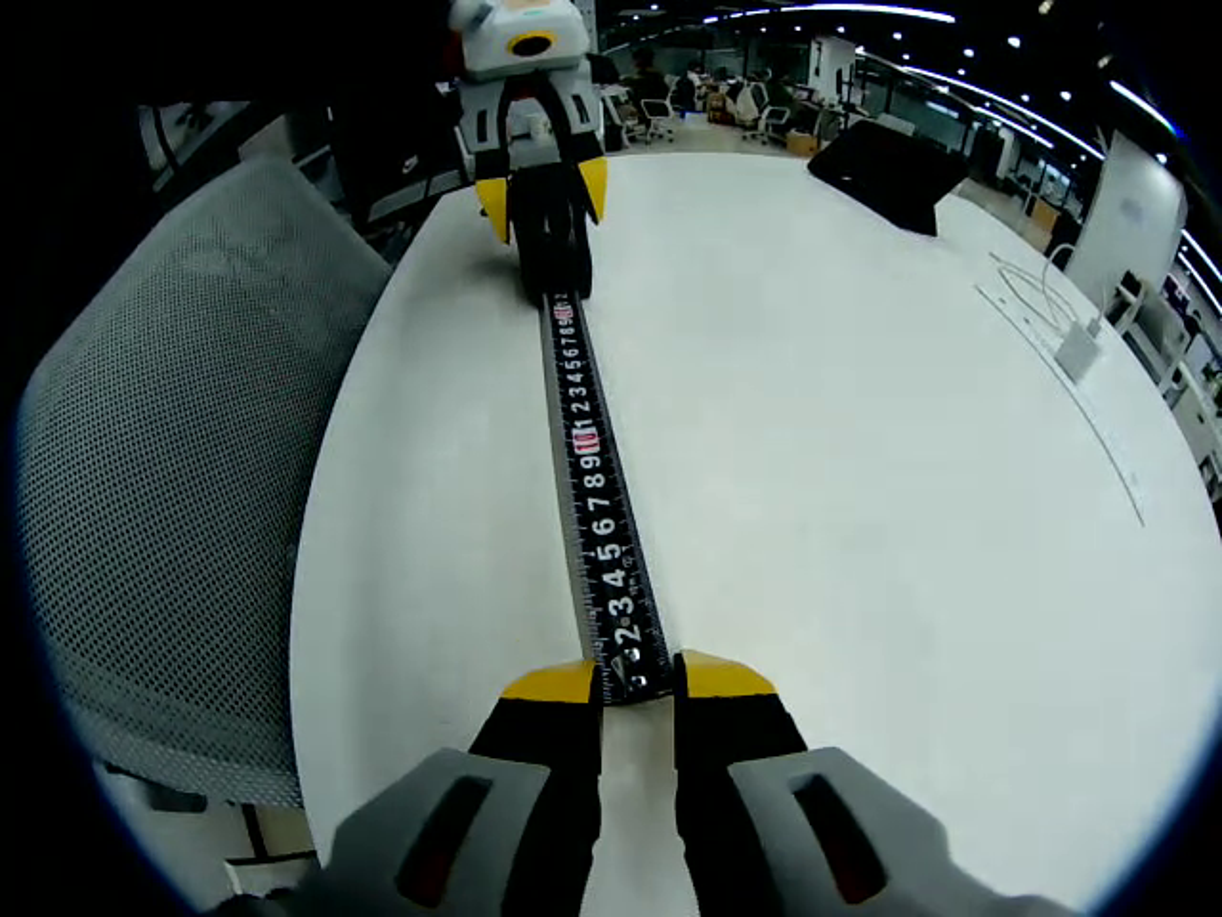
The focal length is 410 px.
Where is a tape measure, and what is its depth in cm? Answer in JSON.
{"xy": [608, 574], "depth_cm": 13.7}
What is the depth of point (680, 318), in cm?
23.0
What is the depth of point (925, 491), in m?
0.156
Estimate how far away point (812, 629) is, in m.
0.129
